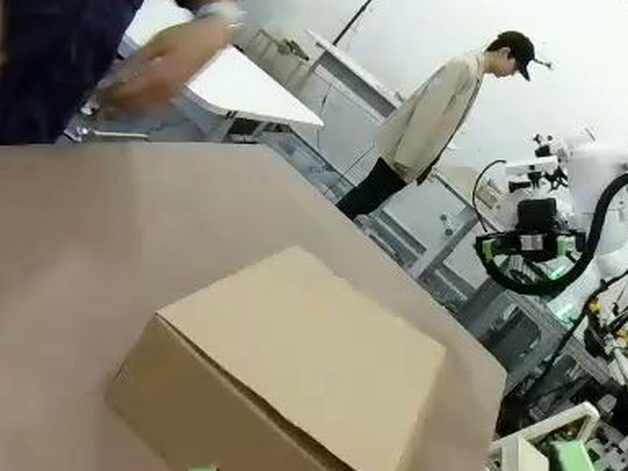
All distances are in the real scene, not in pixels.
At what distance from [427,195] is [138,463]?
4006mm

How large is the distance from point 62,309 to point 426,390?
0.302 meters

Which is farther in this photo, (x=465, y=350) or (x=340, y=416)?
(x=465, y=350)

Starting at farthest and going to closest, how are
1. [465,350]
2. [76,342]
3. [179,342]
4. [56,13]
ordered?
1. [465,350]
2. [56,13]
3. [76,342]
4. [179,342]

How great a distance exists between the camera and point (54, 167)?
1.873 ft

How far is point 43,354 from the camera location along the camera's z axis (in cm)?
38.1

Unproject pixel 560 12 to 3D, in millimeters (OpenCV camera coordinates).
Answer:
(1631, -1570, 3643)

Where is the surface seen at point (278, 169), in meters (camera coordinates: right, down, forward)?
(-0.061, -0.114, 1.020)

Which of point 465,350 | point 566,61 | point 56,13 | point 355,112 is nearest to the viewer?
point 56,13

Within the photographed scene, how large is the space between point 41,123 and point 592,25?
388.6 centimetres

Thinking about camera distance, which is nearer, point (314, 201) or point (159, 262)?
point (159, 262)

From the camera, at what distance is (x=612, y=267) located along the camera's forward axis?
2.191 metres

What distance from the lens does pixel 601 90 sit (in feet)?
11.777

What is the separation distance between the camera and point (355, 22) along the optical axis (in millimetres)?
4186

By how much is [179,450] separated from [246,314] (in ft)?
0.350

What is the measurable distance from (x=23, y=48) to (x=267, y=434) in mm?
429

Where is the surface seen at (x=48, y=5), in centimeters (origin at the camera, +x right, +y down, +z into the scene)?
(-25.3, -22.0, 49.8)

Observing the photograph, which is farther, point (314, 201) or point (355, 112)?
point (355, 112)

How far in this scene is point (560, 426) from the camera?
1.293 meters

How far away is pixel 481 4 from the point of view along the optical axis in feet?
12.594

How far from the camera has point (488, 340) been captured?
2.844 meters

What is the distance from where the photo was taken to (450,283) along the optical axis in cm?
440.3

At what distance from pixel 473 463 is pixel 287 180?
1.838 feet
